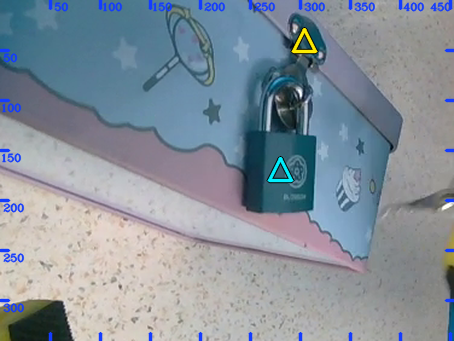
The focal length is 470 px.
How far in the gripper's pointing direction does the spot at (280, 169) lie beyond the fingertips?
about 5.5cm
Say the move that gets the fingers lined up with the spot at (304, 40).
right: 0.2cm and up: 3.5cm
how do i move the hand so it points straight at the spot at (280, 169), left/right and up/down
left: 0.5cm and up: 0.5cm
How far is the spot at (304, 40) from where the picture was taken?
about 15.9cm
